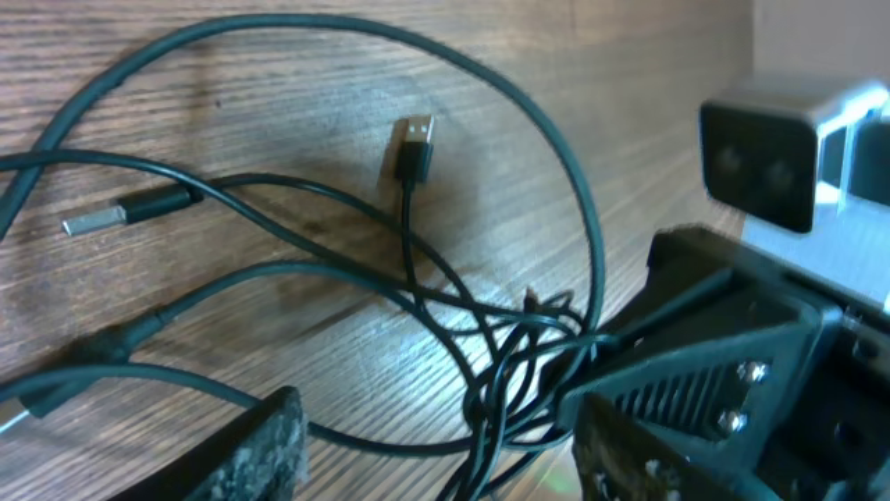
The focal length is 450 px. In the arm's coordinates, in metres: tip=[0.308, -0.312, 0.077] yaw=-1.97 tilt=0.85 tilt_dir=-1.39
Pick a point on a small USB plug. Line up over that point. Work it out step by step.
Small USB plug: pixel (415, 150)
Spot straight below the gripper: (267, 337)
Offset right in the image ~ 0.059 m
Offset up in the image ~ 0.073 m
Image right, in the arm's axes = (cos(yaw), sin(yaw)) = (cos(-1.97), sin(-1.97)) = (-0.389, -0.921)
Image up, in the arm's axes = (-sin(yaw), cos(yaw)) = (0.921, -0.389)
Move = offset right * image right + offset up * image up = 0.059 * (-0.389, -0.921) + 0.073 * (0.921, -0.389) = (0.044, -0.083) m
Target = tip + move = (0.308, -0.312) + (0.044, -0.083) = (0.352, -0.395) m
Distance to move = sqrt(0.044**2 + (-0.083)**2) = 0.094 m
Lined up to begin with (within 0.02 m)? 0.094 >= 0.02, so no
